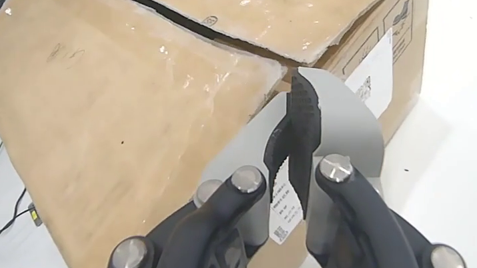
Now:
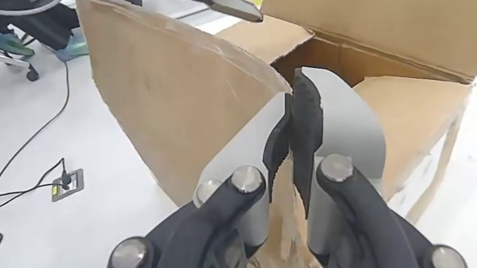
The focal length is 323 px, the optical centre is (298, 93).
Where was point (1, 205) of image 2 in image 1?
out of view
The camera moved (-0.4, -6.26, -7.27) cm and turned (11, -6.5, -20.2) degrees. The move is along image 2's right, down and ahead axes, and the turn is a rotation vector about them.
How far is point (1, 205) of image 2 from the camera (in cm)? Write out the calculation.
In image 1: out of view, so can't triangulate
Depth ~ 118.3 cm
